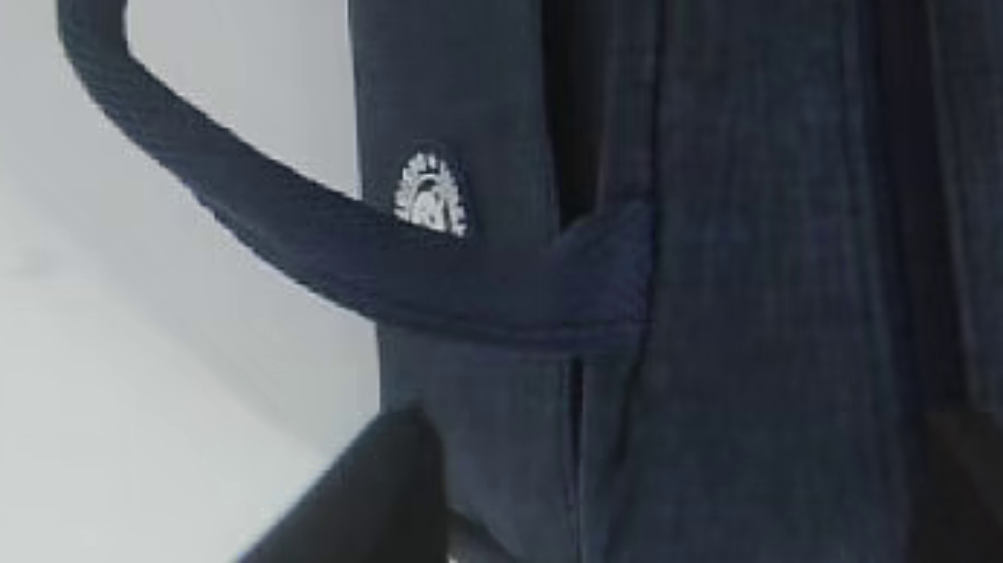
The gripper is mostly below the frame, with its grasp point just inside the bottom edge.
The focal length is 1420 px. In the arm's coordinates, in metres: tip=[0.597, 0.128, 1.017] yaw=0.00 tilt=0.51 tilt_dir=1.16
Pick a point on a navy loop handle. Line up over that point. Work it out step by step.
Navy loop handle: at (569, 297)
Spot straight below the gripper: (554, 441)
Offset right in the picture ≈ 0.002 m
Offset up in the picture ≈ 0.019 m
Picture right, in the arm's axes = (cos(yaw), sin(yaw)) = (cos(0.00), sin(0.00)) = (1.000, 0.000)
Picture up, in the arm's axes = (-sin(yaw), cos(yaw)) = (0.000, 1.000)
Move = offset right * picture right + offset up * picture up = 0.002 * (1.000, 0.000) + 0.019 * (0.000, 1.000) = (0.002, 0.019) m
Goal = tip + move = (0.597, 0.128) + (0.002, 0.019) = (0.599, 0.147) m
Length of the move = sqrt(0.002^2 + 0.019^2) = 0.019 m
Already lined up (within 0.02 m)? 0.019 < 0.02, so yes
